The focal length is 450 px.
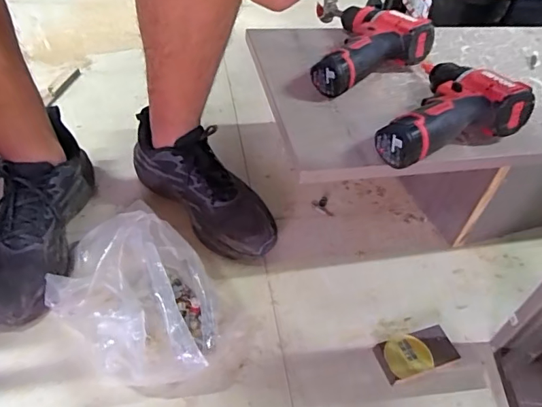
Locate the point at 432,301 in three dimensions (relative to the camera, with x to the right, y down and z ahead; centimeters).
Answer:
(22.5, 13.6, 62.6)

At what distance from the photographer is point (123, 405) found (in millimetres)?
503

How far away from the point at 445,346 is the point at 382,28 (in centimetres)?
41.9

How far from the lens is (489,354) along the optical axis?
22.84 inches

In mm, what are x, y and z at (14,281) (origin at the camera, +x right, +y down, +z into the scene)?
(-306, 93, 539)

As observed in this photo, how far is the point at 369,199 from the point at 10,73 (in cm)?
54.2

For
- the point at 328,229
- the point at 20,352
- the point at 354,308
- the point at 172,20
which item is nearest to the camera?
the point at 172,20

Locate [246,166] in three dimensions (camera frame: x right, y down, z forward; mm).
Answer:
(-43, -65, 794)

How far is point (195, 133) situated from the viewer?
2.068 ft

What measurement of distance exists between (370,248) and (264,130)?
1.050 ft

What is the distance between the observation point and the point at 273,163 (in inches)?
31.85

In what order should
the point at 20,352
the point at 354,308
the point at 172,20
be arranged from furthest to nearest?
1. the point at 354,308
2. the point at 20,352
3. the point at 172,20

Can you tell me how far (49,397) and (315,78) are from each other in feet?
1.567

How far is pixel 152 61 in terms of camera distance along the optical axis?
53.4cm

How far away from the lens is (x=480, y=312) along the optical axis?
2.032ft

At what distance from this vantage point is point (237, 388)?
0.521 metres

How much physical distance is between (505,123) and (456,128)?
0.216 feet

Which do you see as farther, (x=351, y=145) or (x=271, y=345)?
(x=271, y=345)

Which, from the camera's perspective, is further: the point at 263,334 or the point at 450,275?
the point at 450,275

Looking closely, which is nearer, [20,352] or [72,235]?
[20,352]

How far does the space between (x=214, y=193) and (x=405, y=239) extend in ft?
1.009

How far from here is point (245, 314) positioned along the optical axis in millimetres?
588

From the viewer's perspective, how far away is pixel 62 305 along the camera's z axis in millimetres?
557
